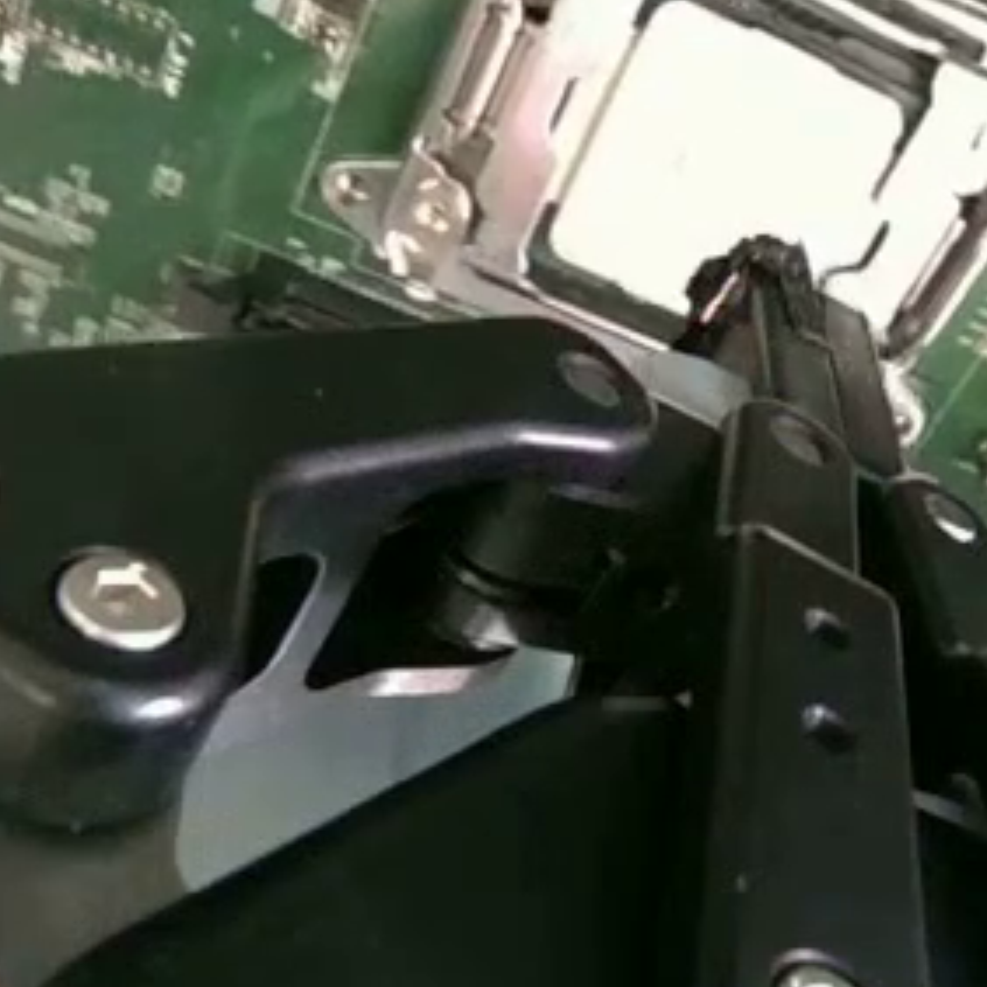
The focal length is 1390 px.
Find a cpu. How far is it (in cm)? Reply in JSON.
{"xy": [722, 148], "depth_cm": 19.8}
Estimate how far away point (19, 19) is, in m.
0.196
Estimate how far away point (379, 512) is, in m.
0.099
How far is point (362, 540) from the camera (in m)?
0.100
